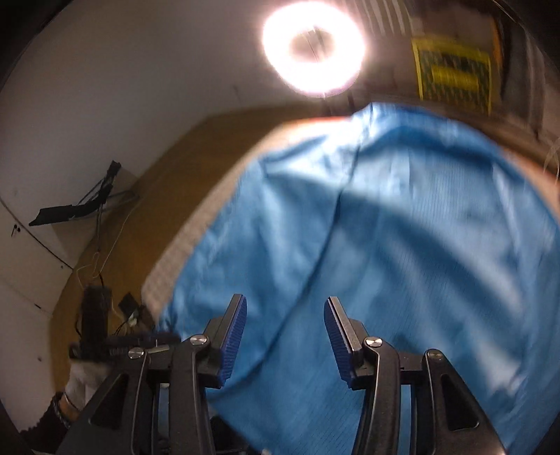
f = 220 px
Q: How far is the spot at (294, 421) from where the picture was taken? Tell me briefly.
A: It's about 0.186 metres away.
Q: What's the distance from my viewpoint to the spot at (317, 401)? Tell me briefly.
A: The camera is 0.194 metres from the spot at (317, 401).
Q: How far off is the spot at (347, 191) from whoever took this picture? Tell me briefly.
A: 0.317 metres or so.
